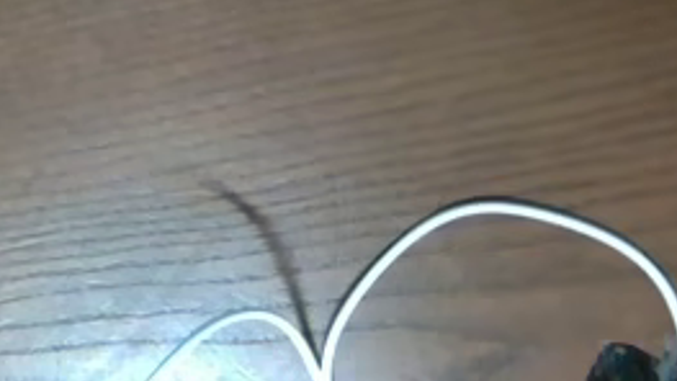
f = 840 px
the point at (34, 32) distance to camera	241mm.
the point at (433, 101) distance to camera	256mm.
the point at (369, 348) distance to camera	265mm.
